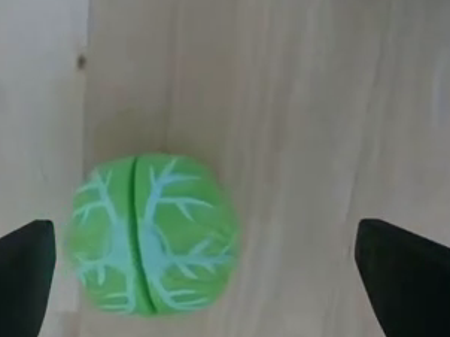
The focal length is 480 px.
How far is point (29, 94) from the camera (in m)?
0.15
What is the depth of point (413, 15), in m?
0.15
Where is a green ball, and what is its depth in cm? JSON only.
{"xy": [151, 246], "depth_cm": 12.8}
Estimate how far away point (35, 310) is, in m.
0.10
